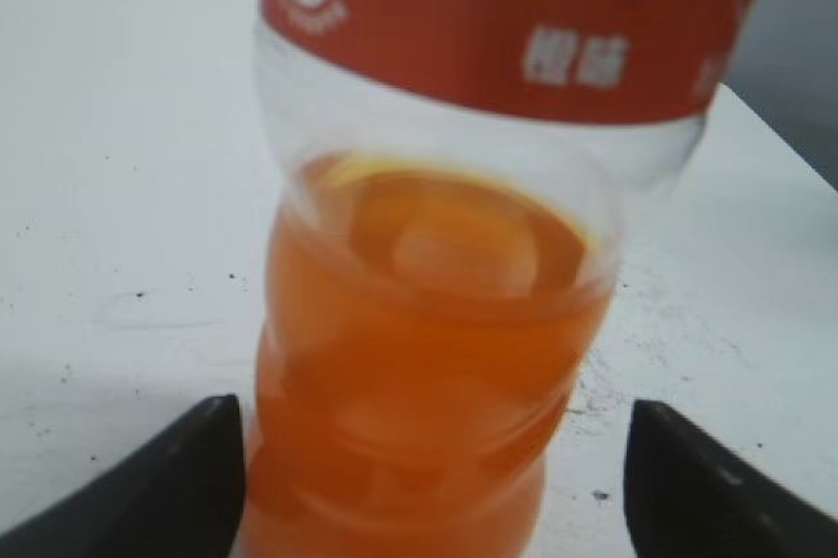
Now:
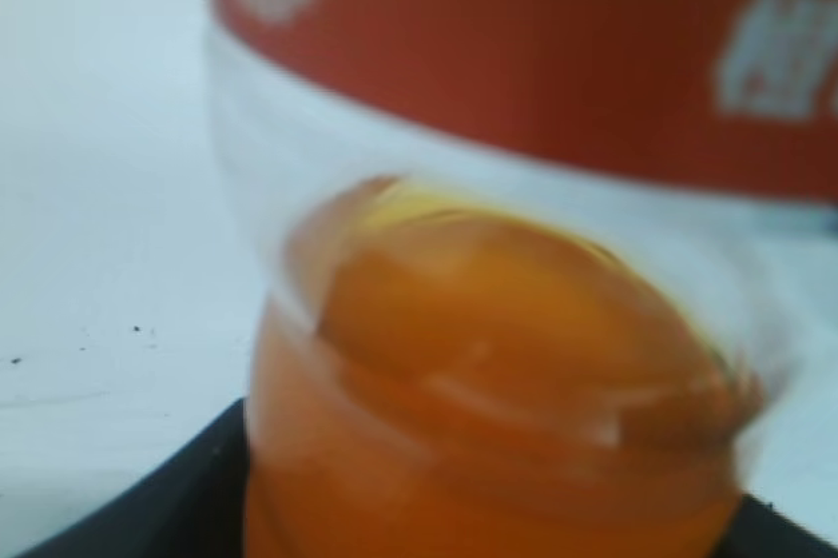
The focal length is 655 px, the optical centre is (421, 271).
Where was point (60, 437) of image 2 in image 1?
[179, 351]
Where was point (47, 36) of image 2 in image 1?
[139, 29]
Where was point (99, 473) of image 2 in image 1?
[210, 379]
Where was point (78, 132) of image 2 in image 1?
[172, 114]
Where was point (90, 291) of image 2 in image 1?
[193, 244]
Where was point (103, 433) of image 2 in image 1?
[211, 351]
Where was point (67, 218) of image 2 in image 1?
[170, 185]
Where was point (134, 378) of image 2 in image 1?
[232, 312]
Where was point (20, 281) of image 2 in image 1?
[137, 234]
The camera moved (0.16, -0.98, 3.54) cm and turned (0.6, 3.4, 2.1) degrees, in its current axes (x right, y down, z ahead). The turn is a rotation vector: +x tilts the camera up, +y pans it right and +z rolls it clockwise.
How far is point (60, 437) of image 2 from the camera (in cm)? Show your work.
In image 1: (179, 351)
Lens distortion: small
Without the rotation = (179, 351) rotated by (-0.6, -3.4, -2.1) degrees = (137, 370)
Disparity in x = 137 - 60 = 77 px
Pixels from centre = 137 - 421 = -284 px
Depth = (focal length * move right - pixels from centre * move ahead) / disparity = (655 * 0.16 - (-284) * 3.54) / 77 = (104.8 - (-1005.36)) / 77 = 1110.16 / 77 = 14.4 cm
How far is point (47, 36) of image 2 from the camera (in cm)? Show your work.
In image 1: (139, 29)
Lens distortion: small
Without the rotation = (139, 29) rotated by (-0.6, -3.4, -2.1) degrees = (84, 41)
Disparity in x = 84 - 47 = 37 px
Pixels from centre = 84 - 421 = -337 px
Depth = (focal length * move right - pixels from centre * move ahead) / disparity = (655 * 0.16 - (-337) * 3.54) / 37 = (104.8 - (-1192.98)) / 37 = 1297.78 / 37 = 35.1 cm
